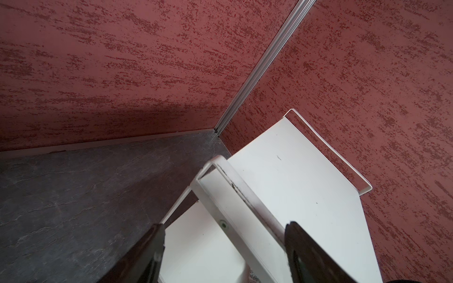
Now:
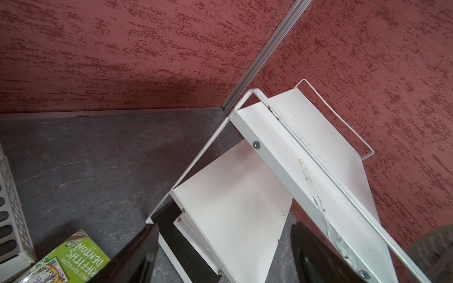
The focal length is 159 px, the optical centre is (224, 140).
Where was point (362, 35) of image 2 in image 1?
[351, 58]
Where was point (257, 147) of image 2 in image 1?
[224, 226]
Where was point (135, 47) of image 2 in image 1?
[115, 79]
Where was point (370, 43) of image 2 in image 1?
[359, 66]
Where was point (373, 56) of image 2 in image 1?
[363, 79]
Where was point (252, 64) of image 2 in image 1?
[242, 86]
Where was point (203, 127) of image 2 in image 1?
[194, 152]
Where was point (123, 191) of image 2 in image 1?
[97, 237]
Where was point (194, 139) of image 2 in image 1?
[183, 166]
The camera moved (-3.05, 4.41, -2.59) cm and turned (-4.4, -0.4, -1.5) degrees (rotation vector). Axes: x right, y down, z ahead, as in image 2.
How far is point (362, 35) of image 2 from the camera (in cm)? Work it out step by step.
In image 1: (351, 58)
Lens distortion: small, but non-square pixels can throw off triangulation
Depth ~ 48.5 cm
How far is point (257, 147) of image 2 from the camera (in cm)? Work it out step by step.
In image 1: (224, 226)
Lens distortion: small, but non-square pixels can throw off triangulation
Depth ~ 14.7 cm
